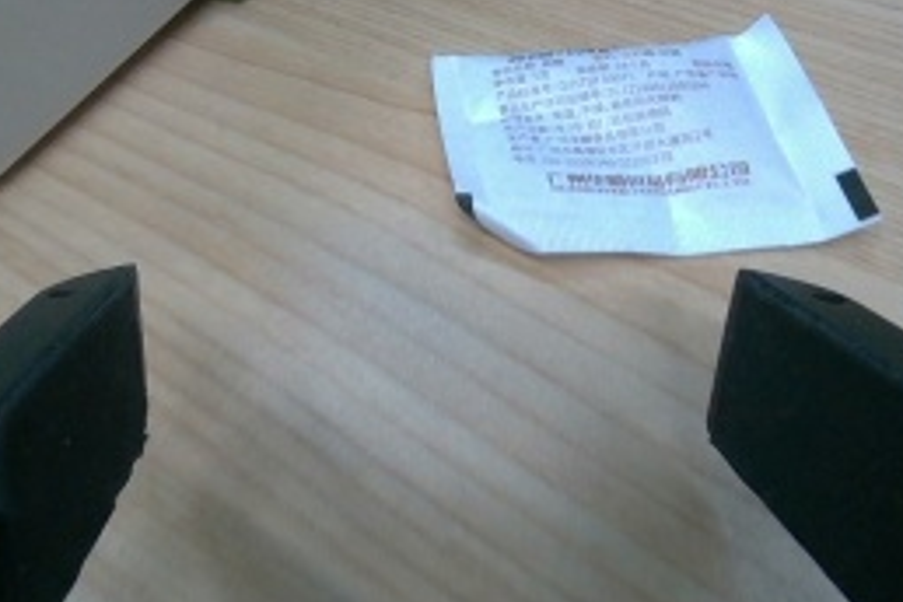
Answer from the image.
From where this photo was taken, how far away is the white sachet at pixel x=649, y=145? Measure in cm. About 13.9 centimeters from the camera.
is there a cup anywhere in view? No, no cup in view.
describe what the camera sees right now A white printed packet lies on a light wood-grain surface beyond two black gripper fingers, with a plain greyish object at the top left corner.
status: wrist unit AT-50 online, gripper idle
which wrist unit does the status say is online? The wrist unit online is AT-50.
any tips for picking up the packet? Pinch it gently by a raised edge or crease, since it's thin and could tear or slide.
